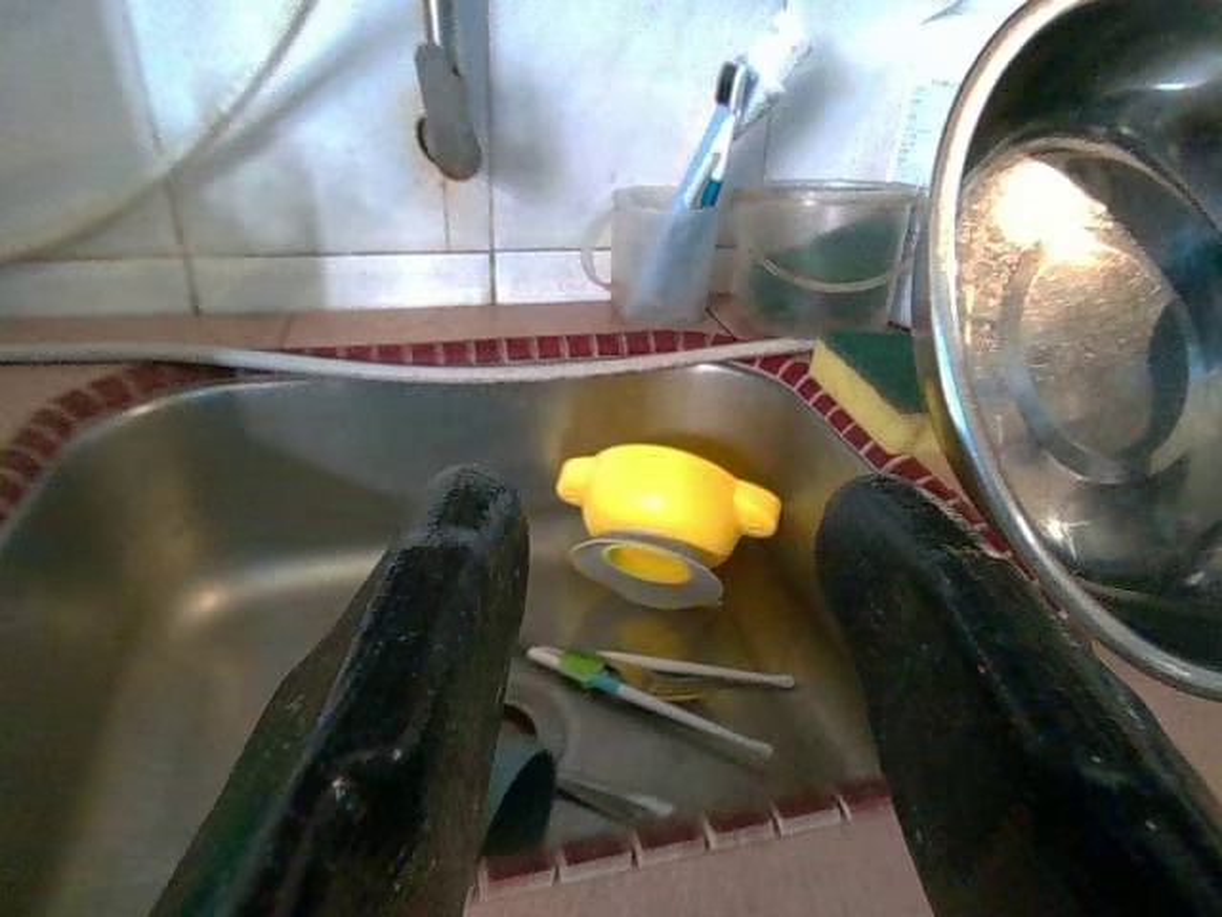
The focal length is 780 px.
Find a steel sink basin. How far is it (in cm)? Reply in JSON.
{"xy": [205, 530], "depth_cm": 44.2}
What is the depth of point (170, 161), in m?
0.439
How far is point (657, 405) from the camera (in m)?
0.492
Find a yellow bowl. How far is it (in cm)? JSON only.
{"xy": [659, 491], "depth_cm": 45.6}
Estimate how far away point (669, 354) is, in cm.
47.6
